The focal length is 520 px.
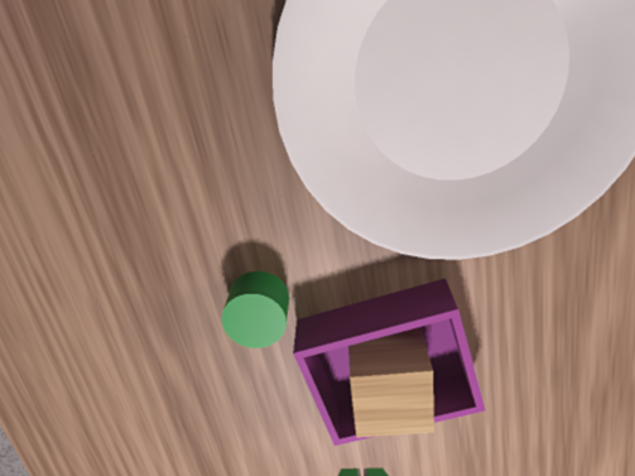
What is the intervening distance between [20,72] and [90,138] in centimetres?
5.0

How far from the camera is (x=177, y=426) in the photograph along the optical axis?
16.05 inches

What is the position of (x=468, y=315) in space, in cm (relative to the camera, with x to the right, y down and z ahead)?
(10.4, 5.3, 35.9)

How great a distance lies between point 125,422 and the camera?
0.407 m

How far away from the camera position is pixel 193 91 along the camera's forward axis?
0.299 meters

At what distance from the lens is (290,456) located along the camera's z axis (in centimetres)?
41.9

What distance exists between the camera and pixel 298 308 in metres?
0.359

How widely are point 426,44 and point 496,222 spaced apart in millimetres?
110

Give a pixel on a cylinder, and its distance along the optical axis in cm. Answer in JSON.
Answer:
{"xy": [256, 309], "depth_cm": 32.6}

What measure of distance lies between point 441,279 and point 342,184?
0.099m

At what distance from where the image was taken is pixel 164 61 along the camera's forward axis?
11.52 inches

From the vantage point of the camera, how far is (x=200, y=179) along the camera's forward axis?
32.1 cm

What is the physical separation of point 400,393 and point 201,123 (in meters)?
0.202

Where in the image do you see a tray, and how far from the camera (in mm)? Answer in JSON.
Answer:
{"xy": [381, 322], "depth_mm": 326}

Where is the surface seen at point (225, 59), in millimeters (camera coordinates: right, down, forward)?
(-51, -99, 292)

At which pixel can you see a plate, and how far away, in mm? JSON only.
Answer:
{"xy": [470, 83], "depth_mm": 290}

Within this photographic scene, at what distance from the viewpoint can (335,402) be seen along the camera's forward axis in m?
0.381

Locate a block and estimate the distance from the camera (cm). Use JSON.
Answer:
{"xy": [391, 385], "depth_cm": 31.9}
